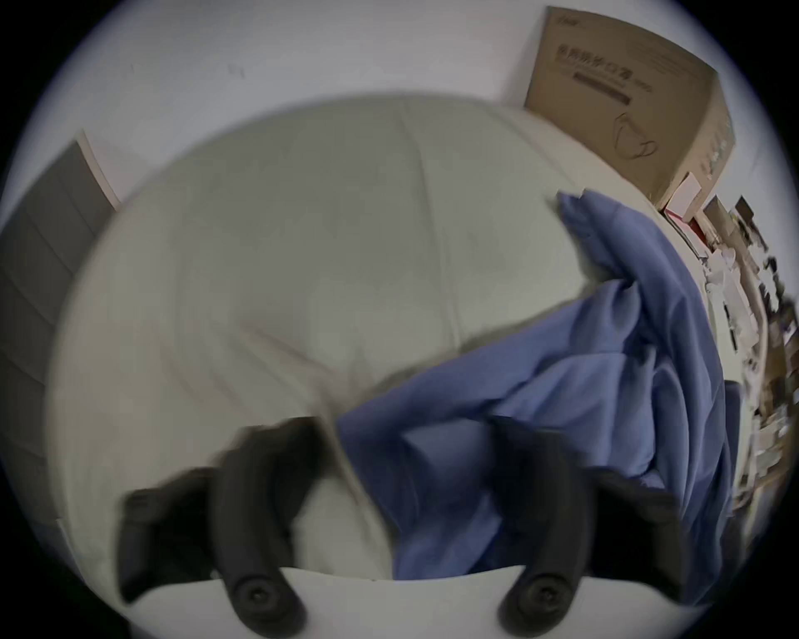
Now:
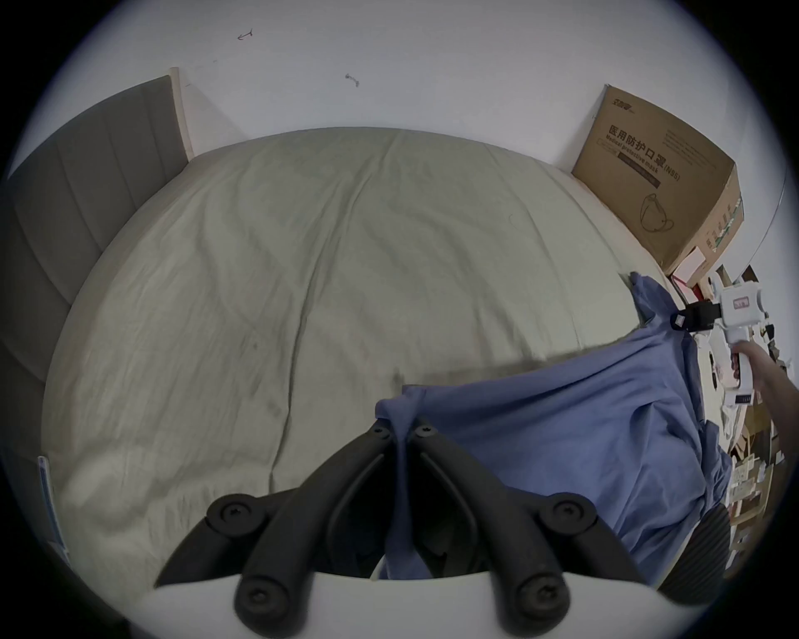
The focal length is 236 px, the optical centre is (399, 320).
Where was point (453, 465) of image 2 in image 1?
on the gripper
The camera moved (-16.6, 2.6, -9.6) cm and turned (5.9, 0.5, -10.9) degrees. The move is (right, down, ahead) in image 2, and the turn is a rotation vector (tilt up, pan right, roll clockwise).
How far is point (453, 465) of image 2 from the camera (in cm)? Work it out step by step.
Match in image 1: it moves with the camera, so can't triangulate
Depth by eye ≈ 6.6 cm
